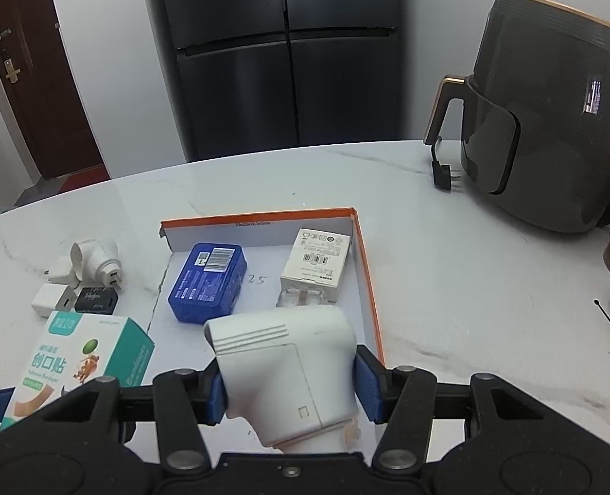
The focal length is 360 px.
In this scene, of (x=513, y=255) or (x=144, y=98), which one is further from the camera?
(x=144, y=98)

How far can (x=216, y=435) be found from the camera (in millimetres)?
264

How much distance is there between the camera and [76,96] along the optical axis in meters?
1.831

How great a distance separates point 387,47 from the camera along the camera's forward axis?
1186 mm

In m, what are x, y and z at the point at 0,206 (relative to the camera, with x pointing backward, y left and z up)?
(-1.740, 1.973, 0.304)

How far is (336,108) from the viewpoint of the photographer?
52.75 inches

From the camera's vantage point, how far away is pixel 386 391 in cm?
9.6

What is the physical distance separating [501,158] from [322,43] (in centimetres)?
99.8

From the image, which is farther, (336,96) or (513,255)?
(336,96)

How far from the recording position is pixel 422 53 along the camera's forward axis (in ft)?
3.699

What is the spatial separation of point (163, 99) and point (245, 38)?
0.369 meters

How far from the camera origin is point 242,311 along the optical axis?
36.6 centimetres

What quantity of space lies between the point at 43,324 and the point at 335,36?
1.248 meters

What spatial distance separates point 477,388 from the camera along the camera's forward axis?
8.1cm

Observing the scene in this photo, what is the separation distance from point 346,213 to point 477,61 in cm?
29.5

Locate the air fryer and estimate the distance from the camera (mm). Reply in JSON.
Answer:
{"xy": [571, 121], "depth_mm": 314}

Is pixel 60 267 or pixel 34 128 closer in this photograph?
pixel 60 267

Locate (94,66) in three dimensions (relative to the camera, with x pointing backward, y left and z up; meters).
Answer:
(-1.042, 0.755, 0.674)
